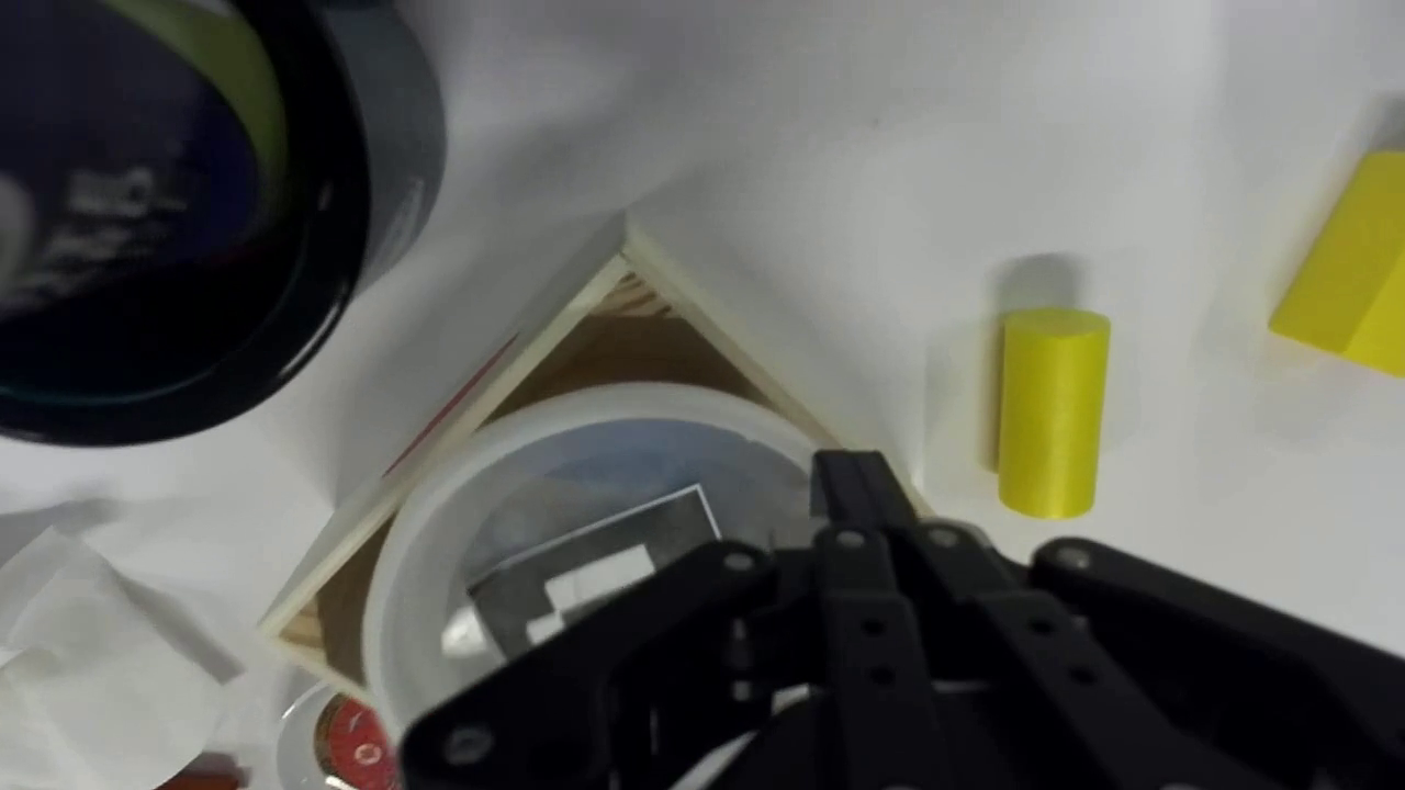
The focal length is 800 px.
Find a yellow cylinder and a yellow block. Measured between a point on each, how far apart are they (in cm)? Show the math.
Yellow cylinder: at (1054, 417), depth ≈ 24.4 cm
Yellow block: at (1355, 262), depth ≈ 24.3 cm
Difference across the image ≈ 10.2 cm
Depth difference = 24.4 − 24.3 = 0.1 cm
Straight-line distance = √(difference across the image² + depth difference²) = √(10.2² + 0.1²) = 10.2 cm
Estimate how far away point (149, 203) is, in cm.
9.8
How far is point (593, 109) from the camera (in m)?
0.221
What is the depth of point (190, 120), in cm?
10.5
